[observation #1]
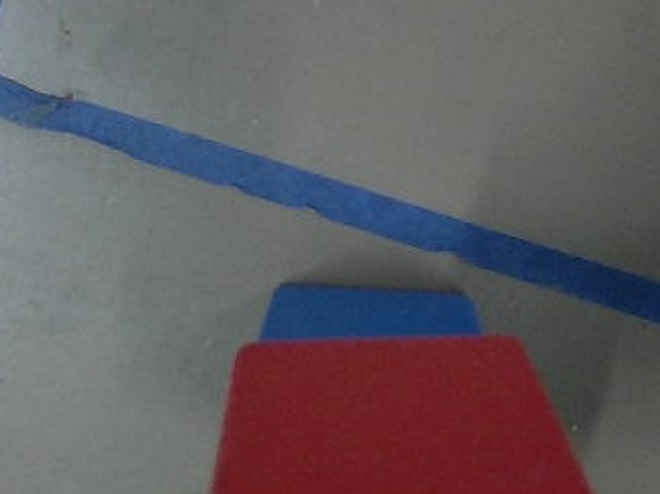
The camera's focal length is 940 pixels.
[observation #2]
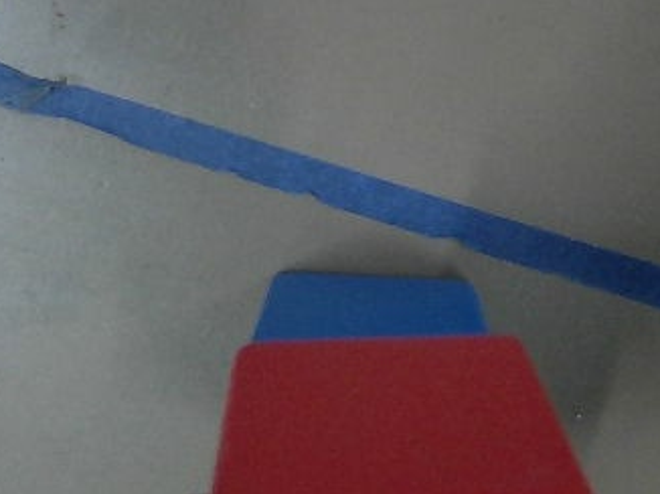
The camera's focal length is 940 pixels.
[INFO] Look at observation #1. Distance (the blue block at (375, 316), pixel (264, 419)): 0.08 metres
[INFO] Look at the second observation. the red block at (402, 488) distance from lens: 0.12 metres
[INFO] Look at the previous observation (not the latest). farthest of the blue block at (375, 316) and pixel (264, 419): The blue block at (375, 316)
